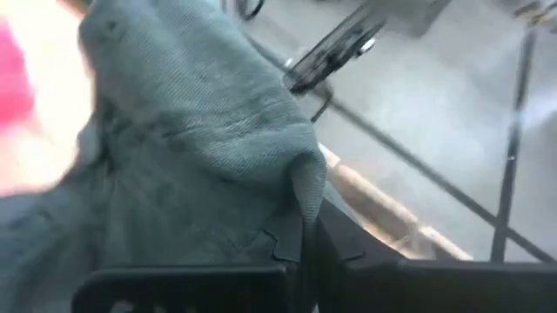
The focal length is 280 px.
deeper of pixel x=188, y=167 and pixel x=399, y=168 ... pixel x=399, y=168
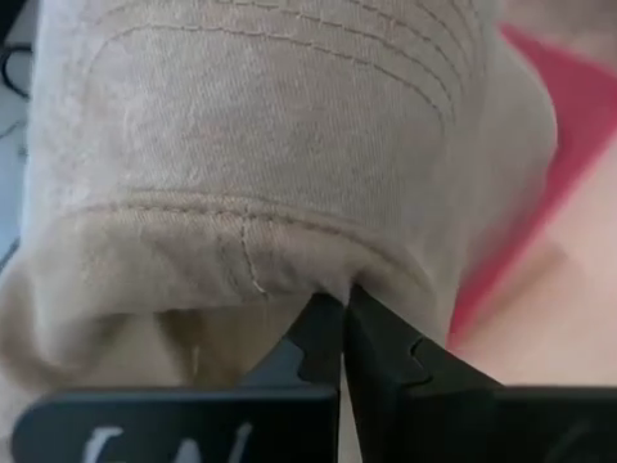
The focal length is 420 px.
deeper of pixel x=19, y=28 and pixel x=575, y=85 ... pixel x=19, y=28
